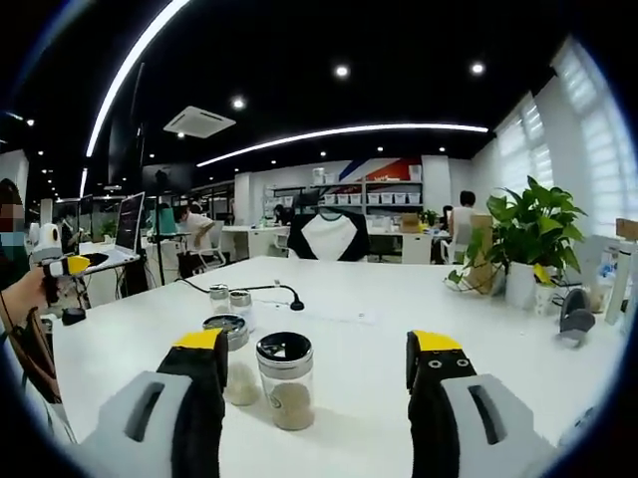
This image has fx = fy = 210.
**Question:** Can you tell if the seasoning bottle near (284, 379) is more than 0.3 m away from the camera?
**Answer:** No.

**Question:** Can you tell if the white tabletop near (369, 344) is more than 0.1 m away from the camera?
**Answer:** Yes.

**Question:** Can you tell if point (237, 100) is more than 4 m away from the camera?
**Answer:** No.

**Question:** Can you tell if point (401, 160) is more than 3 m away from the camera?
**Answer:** Yes.

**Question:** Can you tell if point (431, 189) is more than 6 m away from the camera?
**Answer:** No.

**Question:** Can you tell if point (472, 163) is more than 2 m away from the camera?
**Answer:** Yes.

